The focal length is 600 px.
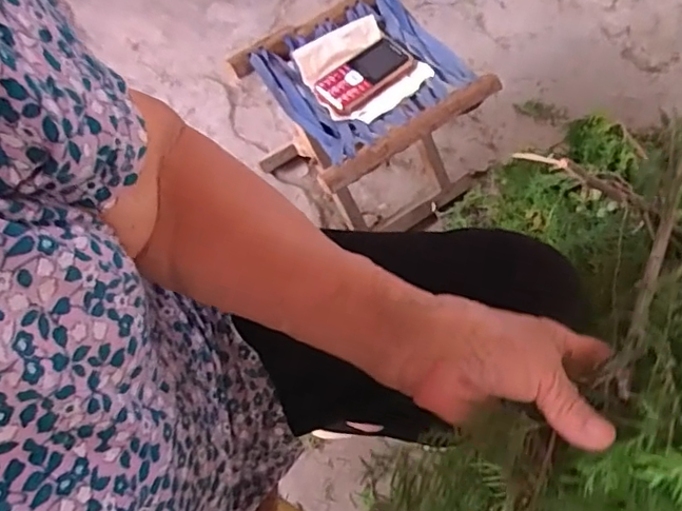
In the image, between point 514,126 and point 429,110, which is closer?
point 429,110

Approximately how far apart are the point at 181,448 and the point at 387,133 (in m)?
0.472

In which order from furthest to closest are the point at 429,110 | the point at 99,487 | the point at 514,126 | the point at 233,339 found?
the point at 514,126 → the point at 429,110 → the point at 233,339 → the point at 99,487

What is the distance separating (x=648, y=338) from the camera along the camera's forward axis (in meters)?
0.310

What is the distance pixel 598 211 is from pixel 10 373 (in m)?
0.672

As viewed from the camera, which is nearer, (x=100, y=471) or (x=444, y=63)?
(x=100, y=471)

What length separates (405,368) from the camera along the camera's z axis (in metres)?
0.301

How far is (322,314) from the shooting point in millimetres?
310

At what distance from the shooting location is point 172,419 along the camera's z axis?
320 millimetres

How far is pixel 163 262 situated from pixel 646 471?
10.58 inches

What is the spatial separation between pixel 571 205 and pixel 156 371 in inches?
24.97

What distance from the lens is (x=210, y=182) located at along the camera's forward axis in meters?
0.330

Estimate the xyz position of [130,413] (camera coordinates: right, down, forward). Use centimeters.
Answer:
(-9.7, 7.4, 28.4)

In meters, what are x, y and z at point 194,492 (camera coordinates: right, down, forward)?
(-0.081, 0.134, 0.337)

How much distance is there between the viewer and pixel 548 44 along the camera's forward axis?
3.440 feet

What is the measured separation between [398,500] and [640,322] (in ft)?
1.569

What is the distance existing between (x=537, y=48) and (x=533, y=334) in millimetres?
888

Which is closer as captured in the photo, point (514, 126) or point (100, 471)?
point (100, 471)

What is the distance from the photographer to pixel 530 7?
3.537 ft

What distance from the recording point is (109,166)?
0.280 metres

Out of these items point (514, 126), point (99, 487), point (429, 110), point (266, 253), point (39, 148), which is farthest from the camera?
point (514, 126)

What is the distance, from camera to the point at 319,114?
71.7 centimetres

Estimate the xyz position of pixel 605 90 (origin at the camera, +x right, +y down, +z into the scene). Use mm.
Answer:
(442, -275, 970)
